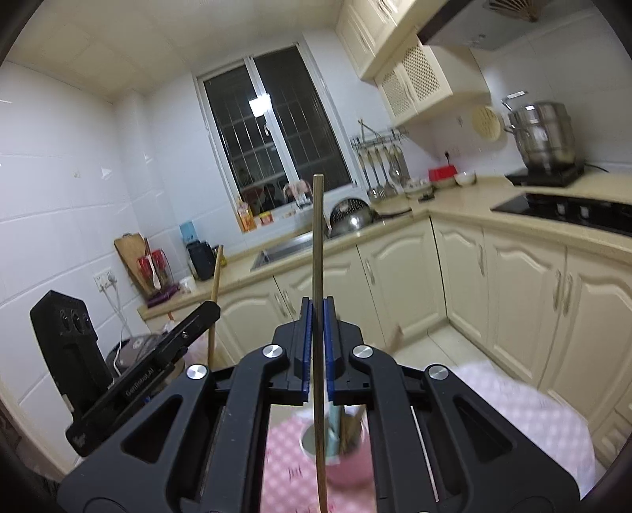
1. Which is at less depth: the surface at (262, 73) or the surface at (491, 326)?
The surface at (491, 326)
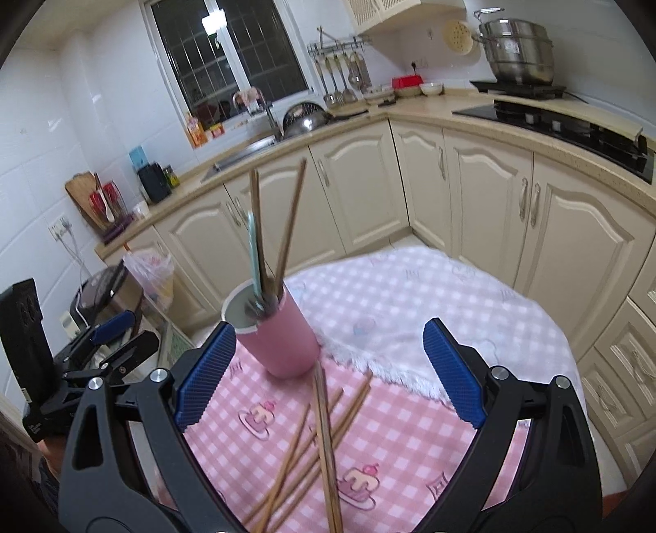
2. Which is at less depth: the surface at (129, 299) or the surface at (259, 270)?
The surface at (259, 270)
